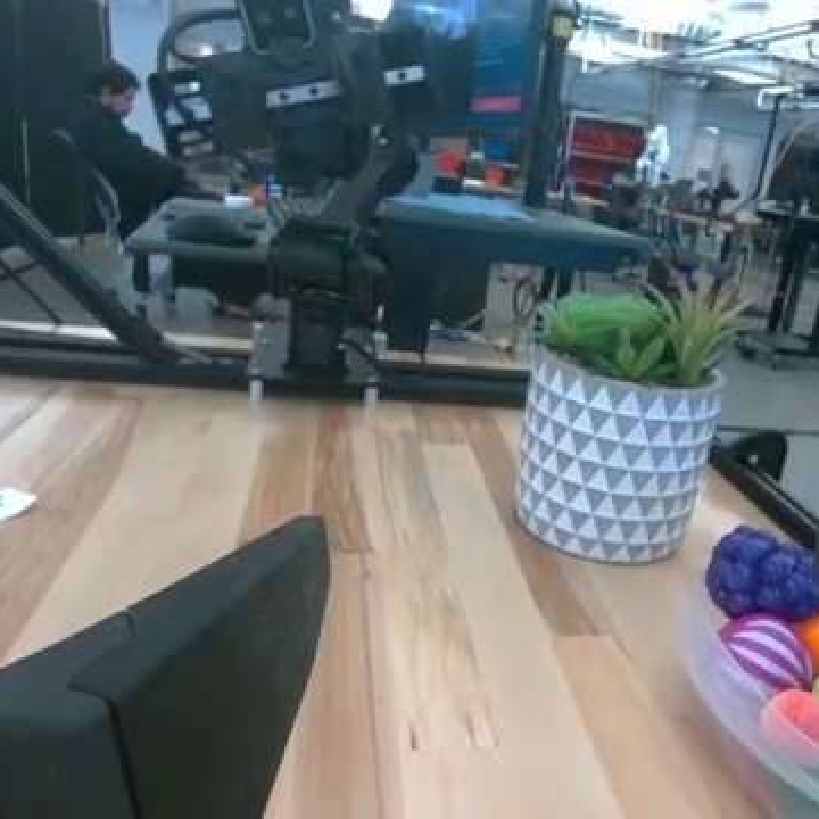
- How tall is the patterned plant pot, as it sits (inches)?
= 4.5
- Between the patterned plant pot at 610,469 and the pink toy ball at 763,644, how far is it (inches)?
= 6.2
